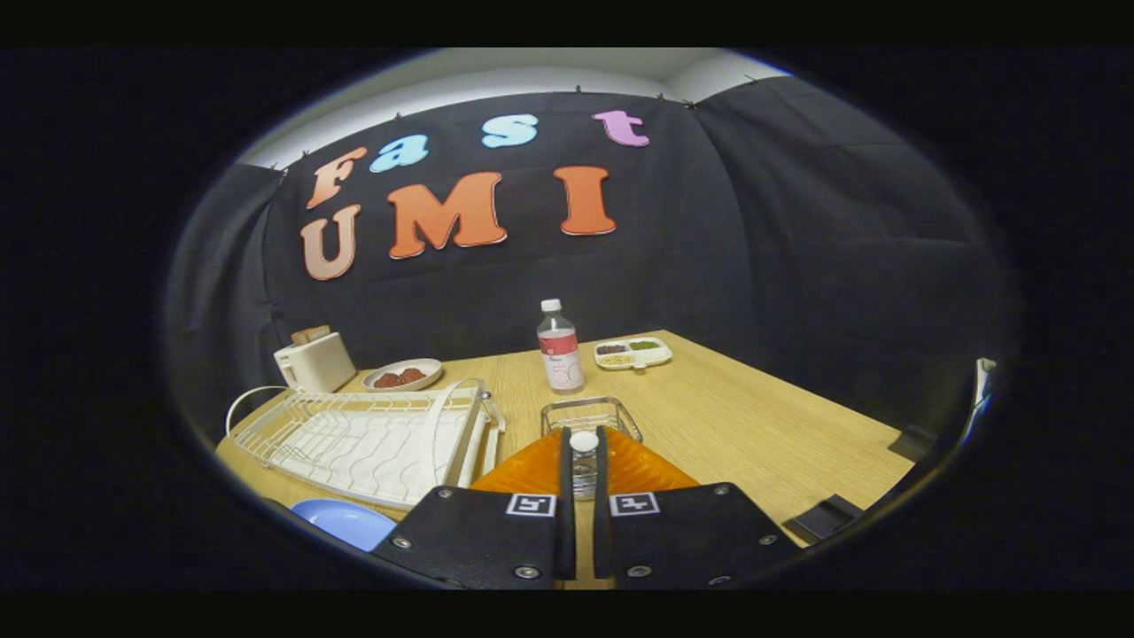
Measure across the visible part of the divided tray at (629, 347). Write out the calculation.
Real size ≈ 15.8 cm
Edges: (593, 357), (670, 351)
Size in the image = √((670 - 593)² + (357 - 351)²) = 77 px
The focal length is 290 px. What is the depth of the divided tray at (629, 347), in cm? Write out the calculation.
Distance = focal length · real size / size in the image = 290 · 15.8 / 77 = 59.5 cm
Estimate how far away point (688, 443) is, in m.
0.270
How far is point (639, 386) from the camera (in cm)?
44.9
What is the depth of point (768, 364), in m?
0.767
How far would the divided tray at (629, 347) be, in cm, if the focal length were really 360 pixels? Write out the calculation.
Distance = focal length · real size / size in the image = 360 · 15.8 / 77 = 73.9 cm
